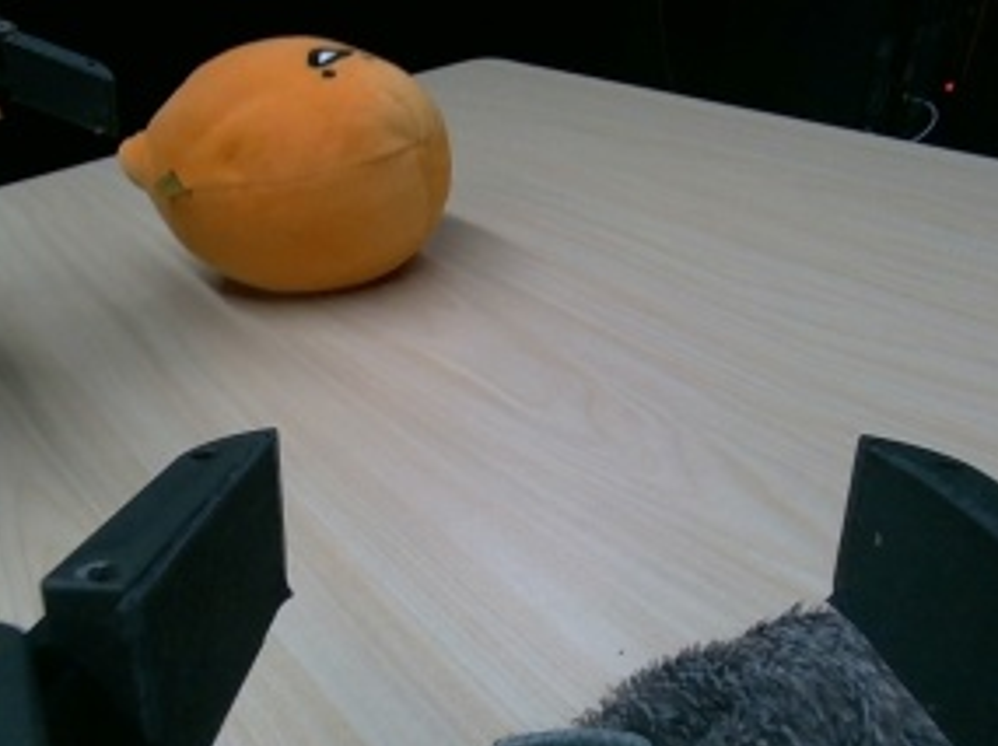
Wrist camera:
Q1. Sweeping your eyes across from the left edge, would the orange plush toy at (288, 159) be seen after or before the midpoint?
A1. Before

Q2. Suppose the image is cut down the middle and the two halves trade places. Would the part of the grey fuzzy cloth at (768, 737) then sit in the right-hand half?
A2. No

